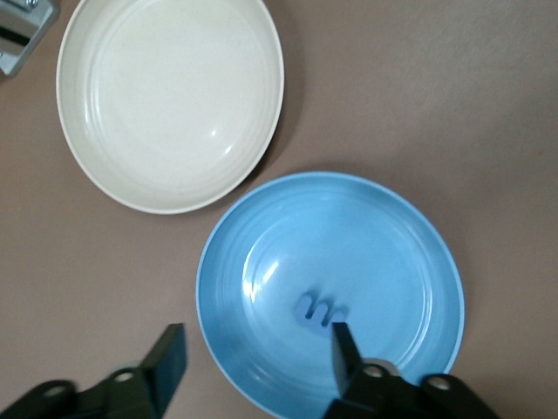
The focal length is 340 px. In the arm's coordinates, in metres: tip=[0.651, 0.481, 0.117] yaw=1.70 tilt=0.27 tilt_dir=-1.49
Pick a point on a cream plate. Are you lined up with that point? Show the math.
Cream plate: pixel (169, 85)
Going straight down, the gripper lands at: (304, 269)
Offset right in the image ≈ -0.117 m
Offset up in the image ≈ 0.155 m
Image right, in the arm's axes = (cos(yaw), sin(yaw)) = (cos(1.70), sin(1.70)) = (-0.129, 0.992)
Image up, in the arm's axes = (-sin(yaw), cos(yaw)) = (-0.992, -0.129)
Move = offset right × image right + offset up × image up = -0.117 × (-0.129, 0.992) + 0.155 × (-0.992, -0.129) = (-0.139, -0.136) m
New position = tip + move = (0.651, 0.481) + (-0.139, -0.136) = (0.512, 0.345) m
Length of the move = √((-0.139)² + (-0.136)²) = 0.194 m
Lined up (within 0.02 m)? 0.194 ≥ 0.02, so no
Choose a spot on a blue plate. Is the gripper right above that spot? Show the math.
Blue plate: pixel (316, 249)
Going straight down, the gripper lands at: (304, 269)
Offset right in the image ≈ 0.010 m
Offset up in the image ≈ 0.018 m
Image right, in the arm's axes = (cos(yaw), sin(yaw)) = (cos(1.70), sin(1.70)) = (-0.129, 0.992)
Image up, in the arm's axes = (-sin(yaw), cos(yaw)) = (-0.992, -0.129)
Move = offset right × image right + offset up × image up = 0.010 × (-0.129, 0.992) + 0.018 × (-0.992, -0.129) = (-0.019, 0.008) m
New position = tip + move = (0.651, 0.481) + (-0.019, 0.008) = (0.632, 0.489) m
Length of the move = √((-0.019)² + 0.008²) = 0.021 m
Lined up (within 0.02 m)? 0.021 ≥ 0.02, so no
